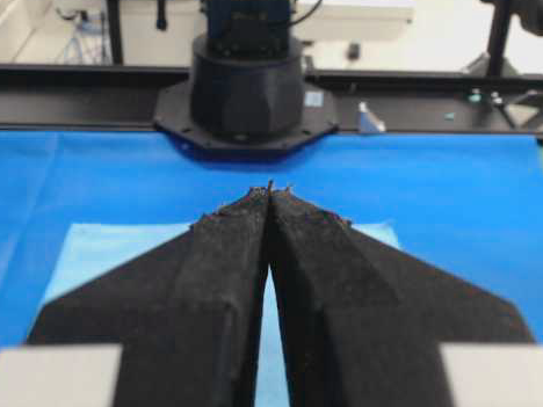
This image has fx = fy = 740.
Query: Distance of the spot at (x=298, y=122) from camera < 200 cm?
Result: yep
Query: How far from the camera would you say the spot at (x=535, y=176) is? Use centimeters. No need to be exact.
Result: 78 cm
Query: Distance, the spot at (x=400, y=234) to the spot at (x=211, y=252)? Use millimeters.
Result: 592 mm
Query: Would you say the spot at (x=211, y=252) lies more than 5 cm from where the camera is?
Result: yep
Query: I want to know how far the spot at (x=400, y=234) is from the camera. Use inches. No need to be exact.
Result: 27 in
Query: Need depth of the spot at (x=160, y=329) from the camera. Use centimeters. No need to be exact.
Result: 8 cm
